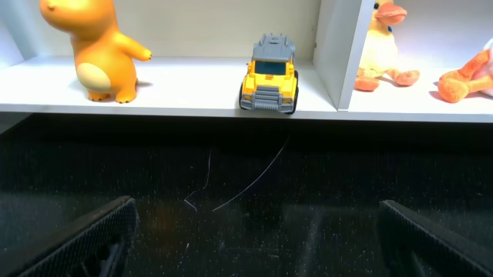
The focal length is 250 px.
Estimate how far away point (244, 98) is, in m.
0.27
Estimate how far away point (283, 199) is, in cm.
30.2
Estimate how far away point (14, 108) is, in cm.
32.0
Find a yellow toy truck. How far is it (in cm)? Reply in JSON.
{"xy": [269, 85], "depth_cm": 25.2}
